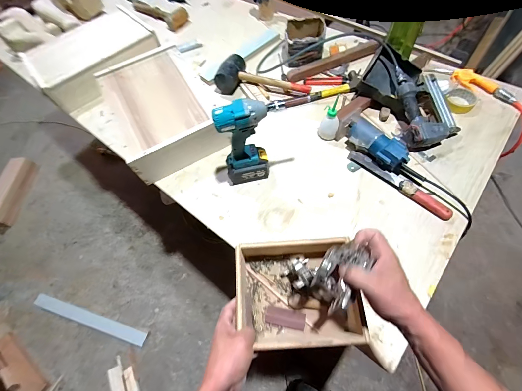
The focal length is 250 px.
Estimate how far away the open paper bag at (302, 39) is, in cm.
101.1
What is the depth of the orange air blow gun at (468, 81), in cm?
88.6
